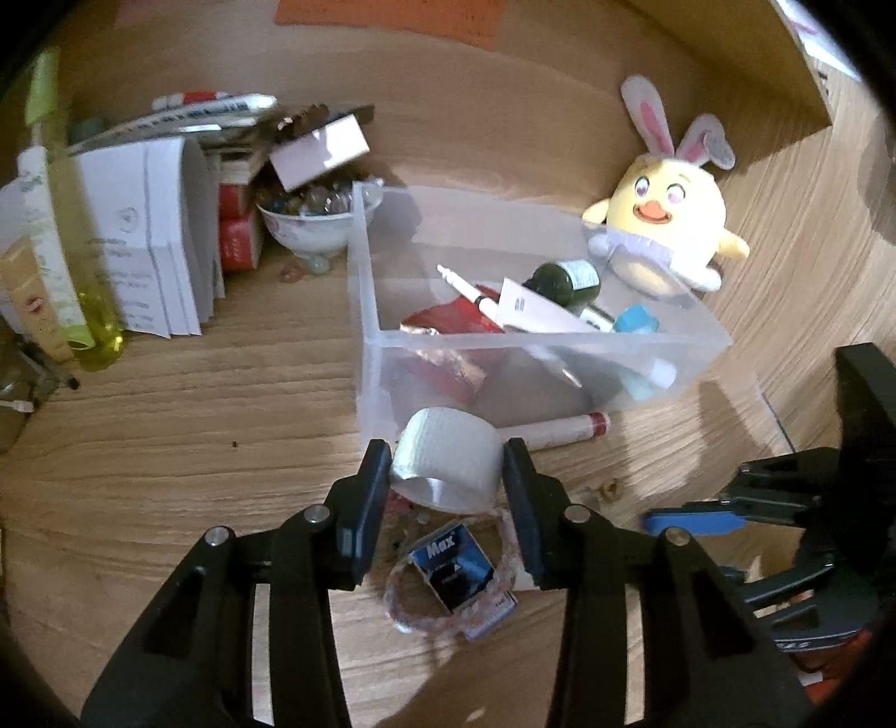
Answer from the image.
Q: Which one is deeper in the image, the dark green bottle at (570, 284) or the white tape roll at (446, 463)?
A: dark green bottle
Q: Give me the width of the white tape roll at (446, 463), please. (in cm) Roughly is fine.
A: 4
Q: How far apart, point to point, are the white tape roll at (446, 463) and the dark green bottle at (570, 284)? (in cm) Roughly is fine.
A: 20
